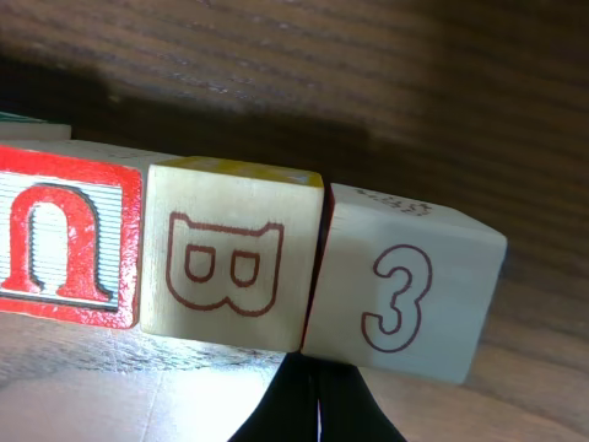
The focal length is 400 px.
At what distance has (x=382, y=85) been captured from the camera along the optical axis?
0.09 m

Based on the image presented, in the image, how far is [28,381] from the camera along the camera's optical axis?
0.11 metres

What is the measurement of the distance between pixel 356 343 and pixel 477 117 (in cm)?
5.9

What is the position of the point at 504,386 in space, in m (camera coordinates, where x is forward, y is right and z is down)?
(0.103, 0.056, 0.044)

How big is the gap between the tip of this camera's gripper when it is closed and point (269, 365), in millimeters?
15

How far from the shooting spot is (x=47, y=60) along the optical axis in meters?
0.09

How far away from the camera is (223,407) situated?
0.354 feet

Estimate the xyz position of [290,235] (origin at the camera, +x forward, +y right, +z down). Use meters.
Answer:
(0.067, -0.001, 0.002)

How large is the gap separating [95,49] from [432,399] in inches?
4.71

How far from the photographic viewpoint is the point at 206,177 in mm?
65

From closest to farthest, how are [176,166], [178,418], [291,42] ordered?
[176,166] < [291,42] < [178,418]

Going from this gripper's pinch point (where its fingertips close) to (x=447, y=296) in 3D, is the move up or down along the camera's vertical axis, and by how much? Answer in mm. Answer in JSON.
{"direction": "up", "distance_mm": 21}

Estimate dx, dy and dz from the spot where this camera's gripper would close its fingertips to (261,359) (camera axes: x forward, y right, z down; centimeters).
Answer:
(1.0, -1.2, 0.2)

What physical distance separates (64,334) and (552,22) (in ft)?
0.46

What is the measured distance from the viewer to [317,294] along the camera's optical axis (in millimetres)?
68

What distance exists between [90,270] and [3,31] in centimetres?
6.3

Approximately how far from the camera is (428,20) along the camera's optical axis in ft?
0.28

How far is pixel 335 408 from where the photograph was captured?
61mm

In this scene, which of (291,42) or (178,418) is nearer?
(291,42)

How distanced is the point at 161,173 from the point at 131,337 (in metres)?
0.06

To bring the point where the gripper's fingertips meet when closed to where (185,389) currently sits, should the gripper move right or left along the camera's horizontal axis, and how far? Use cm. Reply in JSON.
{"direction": "left", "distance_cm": 3.3}

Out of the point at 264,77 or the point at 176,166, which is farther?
the point at 264,77

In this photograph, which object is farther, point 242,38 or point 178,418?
point 178,418

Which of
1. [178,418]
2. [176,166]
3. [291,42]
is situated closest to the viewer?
[176,166]

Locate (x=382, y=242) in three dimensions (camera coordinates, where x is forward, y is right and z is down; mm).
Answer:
(66, 15, 4)

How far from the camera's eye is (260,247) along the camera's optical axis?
0.221 ft

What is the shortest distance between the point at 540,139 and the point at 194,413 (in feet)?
0.37
